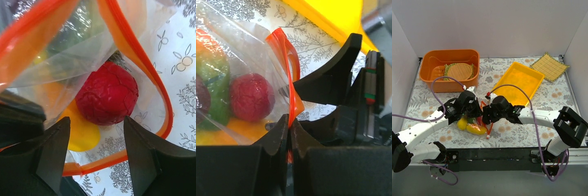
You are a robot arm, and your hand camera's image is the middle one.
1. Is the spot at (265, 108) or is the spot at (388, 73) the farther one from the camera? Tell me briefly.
Farther: the spot at (265, 108)
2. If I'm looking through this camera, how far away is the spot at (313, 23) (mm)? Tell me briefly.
That's 283 millimetres.
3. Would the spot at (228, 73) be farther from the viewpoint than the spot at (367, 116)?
Yes
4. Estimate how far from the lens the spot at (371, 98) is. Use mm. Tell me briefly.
It's 112 millimetres away.
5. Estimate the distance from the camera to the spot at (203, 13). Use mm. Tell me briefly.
200 millimetres.
